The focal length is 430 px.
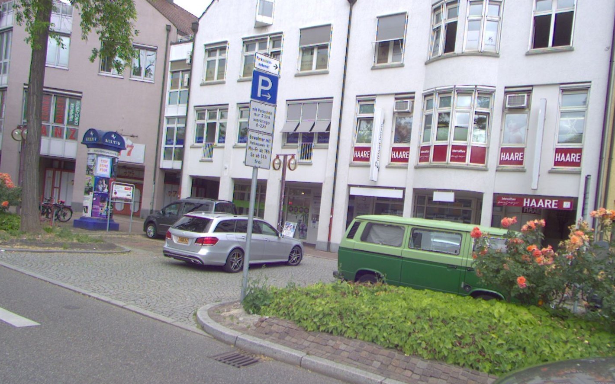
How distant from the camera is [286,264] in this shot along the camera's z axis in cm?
1396

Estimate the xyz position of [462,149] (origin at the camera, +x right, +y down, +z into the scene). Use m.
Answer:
(6.01, -1.58, 16.48)

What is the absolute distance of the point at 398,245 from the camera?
915cm

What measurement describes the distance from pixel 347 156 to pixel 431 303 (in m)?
14.0

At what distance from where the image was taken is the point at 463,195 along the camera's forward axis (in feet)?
60.1

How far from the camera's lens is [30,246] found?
34.7ft

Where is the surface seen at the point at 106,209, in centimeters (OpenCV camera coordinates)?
(-863, 73, 1874)

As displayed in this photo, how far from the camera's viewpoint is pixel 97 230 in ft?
60.0

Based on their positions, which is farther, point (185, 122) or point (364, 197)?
point (185, 122)

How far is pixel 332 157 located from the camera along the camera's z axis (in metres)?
19.9

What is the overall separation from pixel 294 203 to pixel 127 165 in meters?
11.2

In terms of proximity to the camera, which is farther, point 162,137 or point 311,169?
point 162,137

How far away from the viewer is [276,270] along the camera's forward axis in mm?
12484

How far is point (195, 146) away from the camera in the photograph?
2495cm

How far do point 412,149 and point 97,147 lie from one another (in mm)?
13255

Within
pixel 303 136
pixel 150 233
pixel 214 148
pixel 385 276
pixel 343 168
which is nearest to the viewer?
pixel 385 276

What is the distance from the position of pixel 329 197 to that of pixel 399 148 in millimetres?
3827

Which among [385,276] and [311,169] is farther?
[311,169]

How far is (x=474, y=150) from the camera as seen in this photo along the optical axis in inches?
645

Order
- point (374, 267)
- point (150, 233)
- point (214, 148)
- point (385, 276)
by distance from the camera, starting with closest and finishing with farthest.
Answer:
point (385, 276) → point (374, 267) → point (150, 233) → point (214, 148)

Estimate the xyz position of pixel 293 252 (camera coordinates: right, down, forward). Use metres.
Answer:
(-0.45, 1.93, 14.03)

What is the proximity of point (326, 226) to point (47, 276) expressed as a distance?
512 inches

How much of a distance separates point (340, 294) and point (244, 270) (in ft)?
20.0
